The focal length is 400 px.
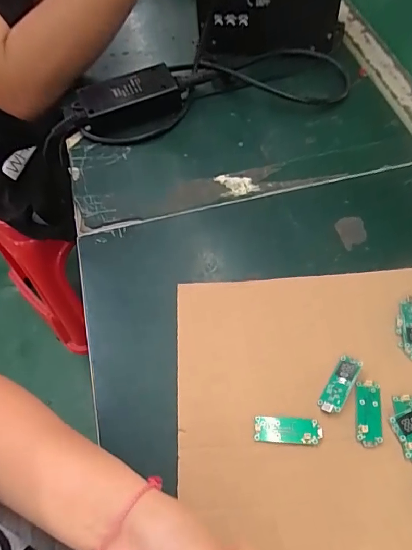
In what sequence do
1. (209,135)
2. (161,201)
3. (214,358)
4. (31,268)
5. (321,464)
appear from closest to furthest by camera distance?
(321,464)
(214,358)
(161,201)
(209,135)
(31,268)

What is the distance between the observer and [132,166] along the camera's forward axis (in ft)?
1.597

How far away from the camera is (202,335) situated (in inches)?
13.43

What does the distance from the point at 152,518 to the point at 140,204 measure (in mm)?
320

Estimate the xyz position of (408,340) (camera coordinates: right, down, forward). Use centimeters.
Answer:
(17.3, 5.7, 32.4)

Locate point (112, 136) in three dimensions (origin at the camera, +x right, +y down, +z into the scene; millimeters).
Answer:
(-111, -160, 511)

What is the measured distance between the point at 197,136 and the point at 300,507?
414 mm

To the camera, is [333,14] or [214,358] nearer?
[214,358]

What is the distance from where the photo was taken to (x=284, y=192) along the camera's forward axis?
44.9 cm

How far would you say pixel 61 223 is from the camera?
788 millimetres

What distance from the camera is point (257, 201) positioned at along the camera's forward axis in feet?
1.462

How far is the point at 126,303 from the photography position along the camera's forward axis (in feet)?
1.760

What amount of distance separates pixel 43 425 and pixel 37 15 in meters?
0.484

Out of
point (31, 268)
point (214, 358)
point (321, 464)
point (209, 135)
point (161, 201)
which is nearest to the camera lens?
point (321, 464)

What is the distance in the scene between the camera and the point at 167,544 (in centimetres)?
19.5

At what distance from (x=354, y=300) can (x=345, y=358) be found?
64mm

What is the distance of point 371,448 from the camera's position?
27.8 cm

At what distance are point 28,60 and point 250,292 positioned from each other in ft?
1.476

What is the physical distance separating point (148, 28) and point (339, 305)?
52.6cm

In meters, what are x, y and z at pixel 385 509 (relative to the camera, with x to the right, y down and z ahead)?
(0.128, 0.167, 0.255)

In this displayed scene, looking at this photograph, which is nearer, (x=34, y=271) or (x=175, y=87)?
(x=175, y=87)

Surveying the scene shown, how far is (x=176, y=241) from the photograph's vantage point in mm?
462
